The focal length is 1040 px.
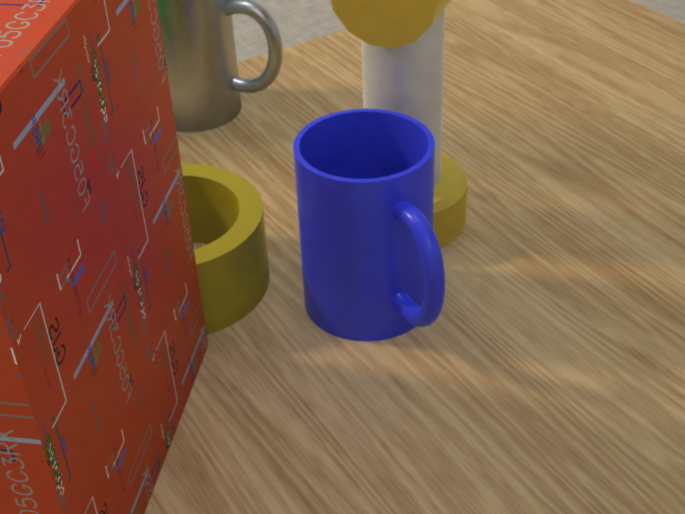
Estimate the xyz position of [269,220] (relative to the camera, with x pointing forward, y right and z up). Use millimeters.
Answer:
(646, -45, 23)

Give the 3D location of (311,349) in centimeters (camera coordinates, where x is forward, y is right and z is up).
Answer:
(55.0, -1.6, -4.9)

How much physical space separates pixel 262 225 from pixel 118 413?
174mm

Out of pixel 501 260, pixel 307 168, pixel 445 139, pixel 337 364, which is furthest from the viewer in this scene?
pixel 445 139

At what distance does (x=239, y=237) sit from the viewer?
1.807ft

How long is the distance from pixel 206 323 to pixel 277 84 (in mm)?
284

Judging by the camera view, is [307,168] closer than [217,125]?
Yes

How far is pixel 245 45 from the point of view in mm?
2364

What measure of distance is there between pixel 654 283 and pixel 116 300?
1.030ft

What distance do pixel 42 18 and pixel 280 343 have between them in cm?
25.2

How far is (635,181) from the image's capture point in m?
0.666

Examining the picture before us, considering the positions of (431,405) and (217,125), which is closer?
(431,405)

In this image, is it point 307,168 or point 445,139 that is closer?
point 307,168

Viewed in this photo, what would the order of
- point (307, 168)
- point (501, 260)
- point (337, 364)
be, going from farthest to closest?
point (501, 260), point (337, 364), point (307, 168)

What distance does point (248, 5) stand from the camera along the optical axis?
696 millimetres

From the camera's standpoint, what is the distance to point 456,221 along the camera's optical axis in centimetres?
60.9

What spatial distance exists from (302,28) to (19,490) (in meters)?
2.145

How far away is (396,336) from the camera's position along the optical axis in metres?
0.556

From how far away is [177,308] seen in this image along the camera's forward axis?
0.495 m

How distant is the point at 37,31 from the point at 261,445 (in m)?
0.236

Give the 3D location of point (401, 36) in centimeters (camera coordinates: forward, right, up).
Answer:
(52.8, 3.0, 11.2)

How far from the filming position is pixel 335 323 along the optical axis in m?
0.552

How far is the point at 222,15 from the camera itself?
0.700m
